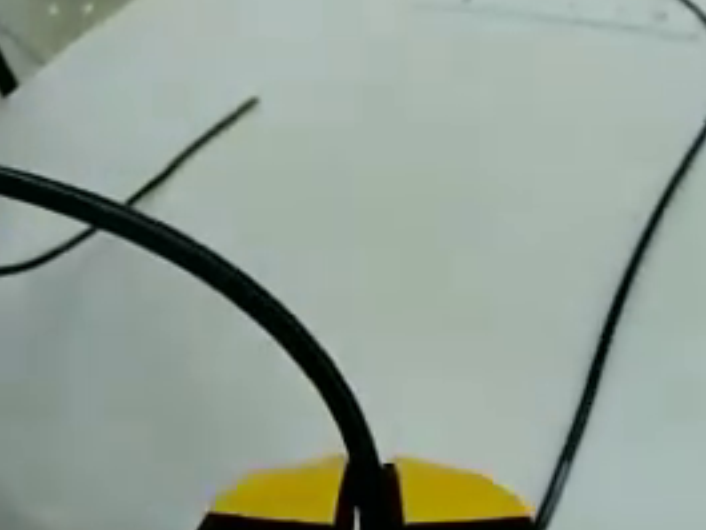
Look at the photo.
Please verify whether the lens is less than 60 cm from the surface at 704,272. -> yes
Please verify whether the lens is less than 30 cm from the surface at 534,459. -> yes
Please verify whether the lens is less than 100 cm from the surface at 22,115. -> yes
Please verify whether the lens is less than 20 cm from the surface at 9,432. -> no
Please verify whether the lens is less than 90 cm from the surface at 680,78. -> yes
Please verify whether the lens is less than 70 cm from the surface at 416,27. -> yes
